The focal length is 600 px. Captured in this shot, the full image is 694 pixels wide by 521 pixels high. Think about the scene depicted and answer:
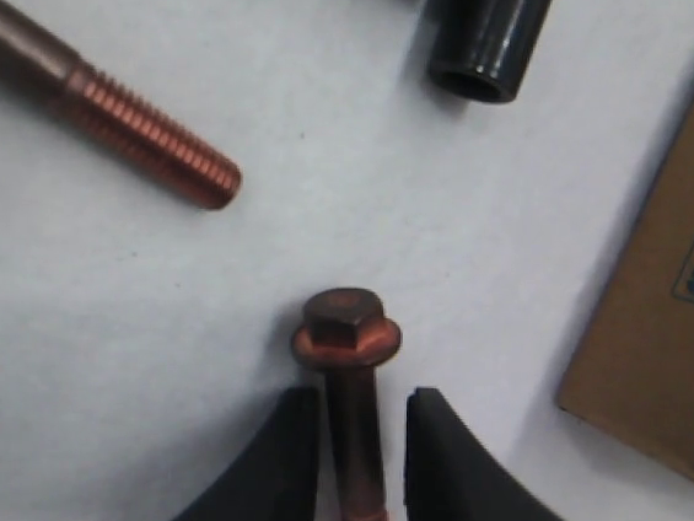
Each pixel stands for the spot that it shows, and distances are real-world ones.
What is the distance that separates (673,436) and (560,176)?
5.9 centimetres

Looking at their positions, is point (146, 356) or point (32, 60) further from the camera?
point (146, 356)

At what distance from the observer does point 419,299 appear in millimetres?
124

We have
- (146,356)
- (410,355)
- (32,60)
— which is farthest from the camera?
(410,355)

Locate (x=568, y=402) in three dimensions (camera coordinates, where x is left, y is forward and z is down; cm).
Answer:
(-5.3, 14.6, 3.4)

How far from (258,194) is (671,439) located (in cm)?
9.8

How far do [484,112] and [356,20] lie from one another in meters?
0.032

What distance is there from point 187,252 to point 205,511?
0.145 ft

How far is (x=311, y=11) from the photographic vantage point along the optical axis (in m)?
0.103

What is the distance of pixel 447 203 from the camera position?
12.2 cm

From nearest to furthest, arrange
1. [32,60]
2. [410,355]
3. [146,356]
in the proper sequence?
[32,60] → [146,356] → [410,355]

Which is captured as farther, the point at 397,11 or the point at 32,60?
the point at 397,11

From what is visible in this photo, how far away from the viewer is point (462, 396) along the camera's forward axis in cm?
13.4

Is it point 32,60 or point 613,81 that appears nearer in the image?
point 32,60

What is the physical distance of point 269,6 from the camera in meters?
0.100

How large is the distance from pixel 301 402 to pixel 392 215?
4.0 centimetres

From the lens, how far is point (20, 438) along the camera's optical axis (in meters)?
0.098

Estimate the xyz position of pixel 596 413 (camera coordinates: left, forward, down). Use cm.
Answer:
(-5.8, 14.0, 3.5)

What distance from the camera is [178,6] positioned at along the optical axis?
0.094 meters

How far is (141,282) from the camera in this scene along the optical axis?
0.331 ft

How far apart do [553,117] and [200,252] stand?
0.079 meters

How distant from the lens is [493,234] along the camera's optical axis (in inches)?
5.07

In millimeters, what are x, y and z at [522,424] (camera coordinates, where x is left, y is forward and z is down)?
(-42, 144, 39)
